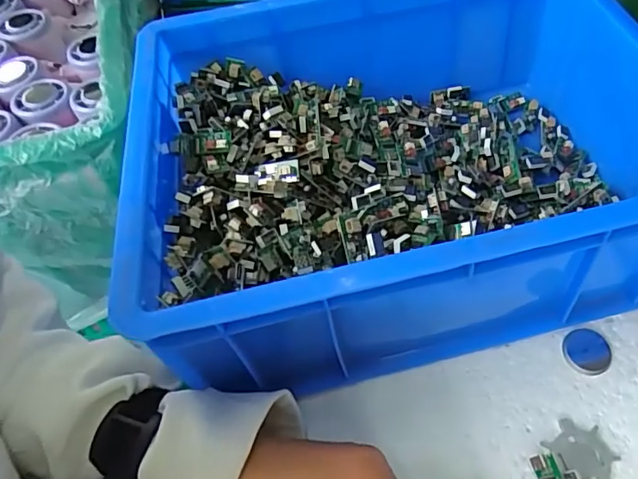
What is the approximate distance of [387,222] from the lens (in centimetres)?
31.0

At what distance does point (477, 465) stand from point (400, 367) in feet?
0.237

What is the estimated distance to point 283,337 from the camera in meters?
0.290

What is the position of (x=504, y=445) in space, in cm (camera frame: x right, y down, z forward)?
(11.3, 12.3, 31.1)

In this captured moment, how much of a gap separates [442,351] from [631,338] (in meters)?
0.128

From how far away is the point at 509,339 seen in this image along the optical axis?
33.5 cm

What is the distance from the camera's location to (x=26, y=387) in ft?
1.048

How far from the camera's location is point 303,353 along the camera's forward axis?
12.58 inches

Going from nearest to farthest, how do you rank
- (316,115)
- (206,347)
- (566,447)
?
(206,347)
(566,447)
(316,115)

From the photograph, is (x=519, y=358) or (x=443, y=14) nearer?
(x=519, y=358)

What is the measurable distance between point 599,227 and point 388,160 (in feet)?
0.565

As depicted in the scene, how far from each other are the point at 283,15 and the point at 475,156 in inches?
7.27

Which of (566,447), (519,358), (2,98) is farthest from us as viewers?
(2,98)

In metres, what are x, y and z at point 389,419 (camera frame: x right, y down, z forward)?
(0.045, 0.110, 0.328)

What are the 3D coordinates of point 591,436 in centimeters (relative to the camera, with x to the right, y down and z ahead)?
(16.5, 11.8, 30.3)

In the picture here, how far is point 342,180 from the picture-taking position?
0.358 meters

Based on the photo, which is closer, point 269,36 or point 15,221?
point 269,36

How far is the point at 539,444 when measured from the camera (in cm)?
30.7

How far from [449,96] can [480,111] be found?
3.3 centimetres

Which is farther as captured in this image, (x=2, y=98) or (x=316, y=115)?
(x=2, y=98)

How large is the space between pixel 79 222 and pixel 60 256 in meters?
0.050

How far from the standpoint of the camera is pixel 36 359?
1.084ft

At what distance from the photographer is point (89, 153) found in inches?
17.05
